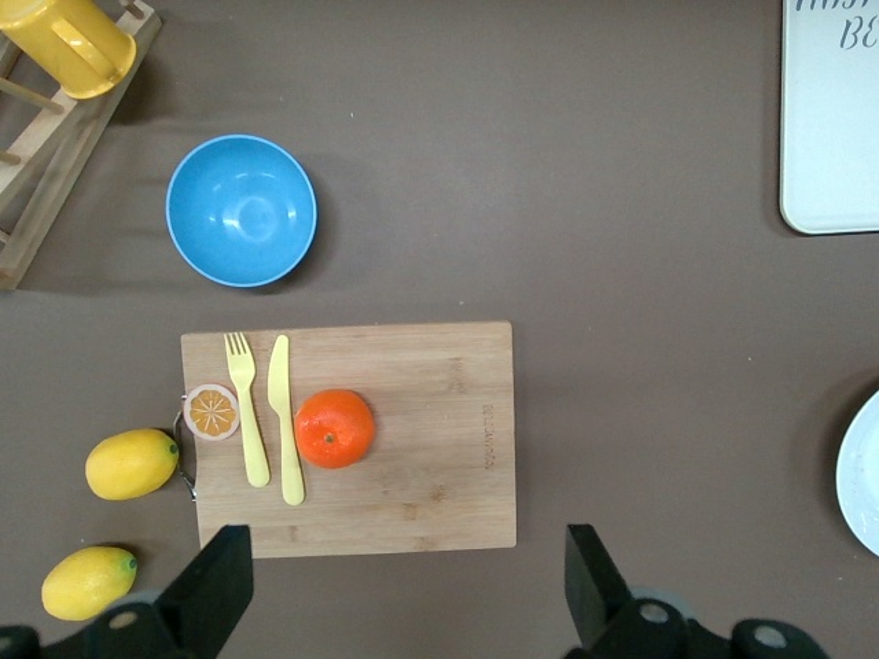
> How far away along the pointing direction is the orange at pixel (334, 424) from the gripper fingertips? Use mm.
314 millimeters
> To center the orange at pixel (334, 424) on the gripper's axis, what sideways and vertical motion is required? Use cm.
left by 8.9 centimeters; down by 4.6 centimeters
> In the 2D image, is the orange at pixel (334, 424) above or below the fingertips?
above
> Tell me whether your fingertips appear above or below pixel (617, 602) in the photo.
above
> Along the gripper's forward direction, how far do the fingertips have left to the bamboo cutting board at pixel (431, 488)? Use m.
0.375 meters
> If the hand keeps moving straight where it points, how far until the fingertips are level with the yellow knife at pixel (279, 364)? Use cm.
36.7 centimeters
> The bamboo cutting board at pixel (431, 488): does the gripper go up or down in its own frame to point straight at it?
down
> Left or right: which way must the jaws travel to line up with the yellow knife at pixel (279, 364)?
left
